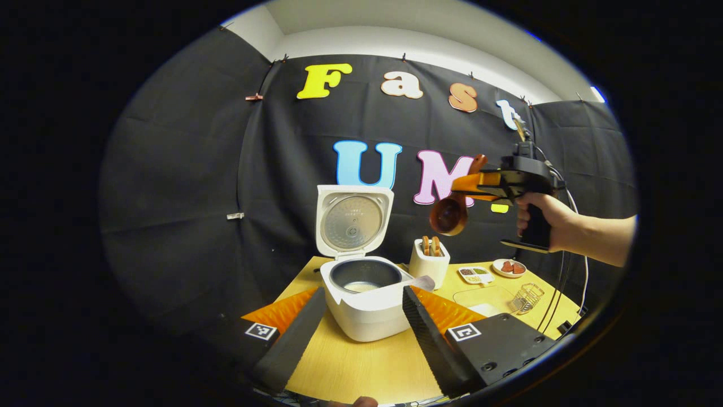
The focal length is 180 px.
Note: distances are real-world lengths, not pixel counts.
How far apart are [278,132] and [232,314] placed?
3.766 ft

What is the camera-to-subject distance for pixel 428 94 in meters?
0.78

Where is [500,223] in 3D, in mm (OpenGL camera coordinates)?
(840, -108, -874)

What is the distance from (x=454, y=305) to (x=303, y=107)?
1029 millimetres

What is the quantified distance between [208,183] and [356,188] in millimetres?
671

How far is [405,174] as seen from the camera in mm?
844

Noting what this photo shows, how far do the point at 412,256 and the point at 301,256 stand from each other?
1.842ft

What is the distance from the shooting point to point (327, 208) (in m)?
0.49

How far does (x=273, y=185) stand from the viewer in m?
0.83

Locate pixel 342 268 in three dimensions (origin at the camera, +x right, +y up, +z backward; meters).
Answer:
(-0.065, -0.220, -0.540)

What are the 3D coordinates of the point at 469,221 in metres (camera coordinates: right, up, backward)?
(0.583, -0.090, -0.871)

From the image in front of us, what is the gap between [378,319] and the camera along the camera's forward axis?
308 mm

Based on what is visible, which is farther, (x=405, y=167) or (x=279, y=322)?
(x=405, y=167)

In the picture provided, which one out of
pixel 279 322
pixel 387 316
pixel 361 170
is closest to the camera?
pixel 279 322

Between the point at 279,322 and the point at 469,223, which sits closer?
the point at 279,322

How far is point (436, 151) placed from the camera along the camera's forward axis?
82.8cm

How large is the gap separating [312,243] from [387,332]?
64.5cm

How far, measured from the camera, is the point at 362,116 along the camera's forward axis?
79.7 cm

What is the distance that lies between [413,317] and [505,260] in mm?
1033

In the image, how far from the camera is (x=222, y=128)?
58.2 cm

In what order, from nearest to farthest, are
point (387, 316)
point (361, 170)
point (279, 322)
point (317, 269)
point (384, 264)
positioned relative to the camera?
point (279, 322) < point (387, 316) < point (384, 264) < point (317, 269) < point (361, 170)

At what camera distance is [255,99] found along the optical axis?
2.289ft
